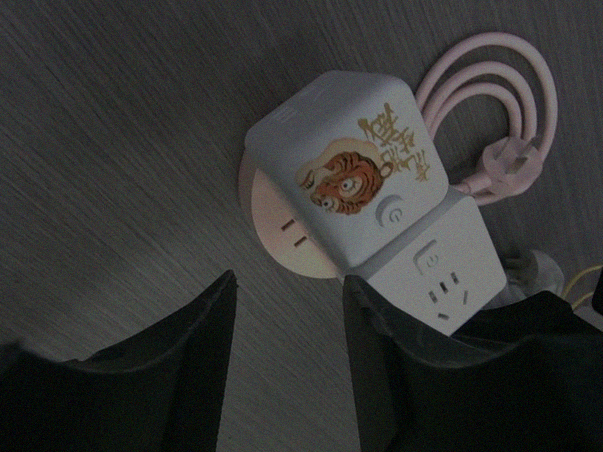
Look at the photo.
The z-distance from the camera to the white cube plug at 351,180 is 139mm.
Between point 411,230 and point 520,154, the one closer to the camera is point 411,230.
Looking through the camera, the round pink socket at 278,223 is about 201mm away.
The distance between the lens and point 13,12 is 157mm.
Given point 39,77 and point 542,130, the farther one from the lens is point 542,130.
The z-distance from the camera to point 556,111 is 261mm.
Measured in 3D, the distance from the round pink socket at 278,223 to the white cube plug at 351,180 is 70mm.
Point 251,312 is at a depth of 250mm.
